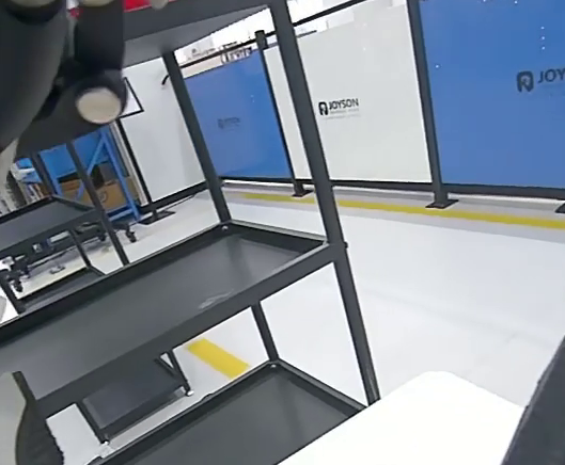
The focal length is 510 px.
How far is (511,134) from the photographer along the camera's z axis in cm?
257.6

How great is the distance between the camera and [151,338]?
60.4 centimetres

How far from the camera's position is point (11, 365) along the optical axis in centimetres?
65.9

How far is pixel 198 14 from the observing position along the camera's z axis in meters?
0.57

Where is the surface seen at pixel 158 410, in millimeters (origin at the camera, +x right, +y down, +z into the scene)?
(-398, 562, 1574)

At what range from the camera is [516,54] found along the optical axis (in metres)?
2.41

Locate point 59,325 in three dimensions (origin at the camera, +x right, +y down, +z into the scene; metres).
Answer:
(-0.325, 0.138, 0.744)

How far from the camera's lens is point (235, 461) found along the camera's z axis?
84.0 centimetres

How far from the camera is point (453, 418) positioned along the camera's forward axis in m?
0.55

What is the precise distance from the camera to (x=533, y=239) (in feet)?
7.30

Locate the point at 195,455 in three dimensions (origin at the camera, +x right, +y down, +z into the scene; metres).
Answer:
(-0.159, 0.398, 0.876)

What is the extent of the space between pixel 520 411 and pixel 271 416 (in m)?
0.52

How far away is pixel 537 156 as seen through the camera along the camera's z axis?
98.42 inches
